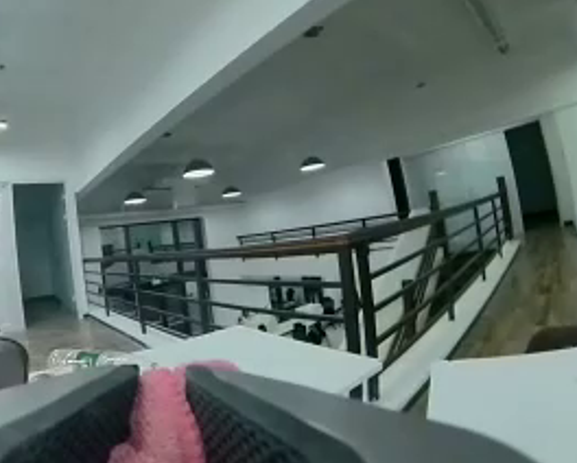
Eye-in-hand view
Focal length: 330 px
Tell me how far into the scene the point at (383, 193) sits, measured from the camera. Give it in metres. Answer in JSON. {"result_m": 6.49}
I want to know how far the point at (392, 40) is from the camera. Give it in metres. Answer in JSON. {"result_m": 4.16}
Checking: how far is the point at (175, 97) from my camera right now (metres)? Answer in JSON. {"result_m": 2.24}
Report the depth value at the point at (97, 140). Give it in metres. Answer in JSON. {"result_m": 3.57}
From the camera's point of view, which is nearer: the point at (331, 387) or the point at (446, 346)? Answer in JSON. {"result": "point at (331, 387)"}
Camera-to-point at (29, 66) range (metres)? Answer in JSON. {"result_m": 2.87}
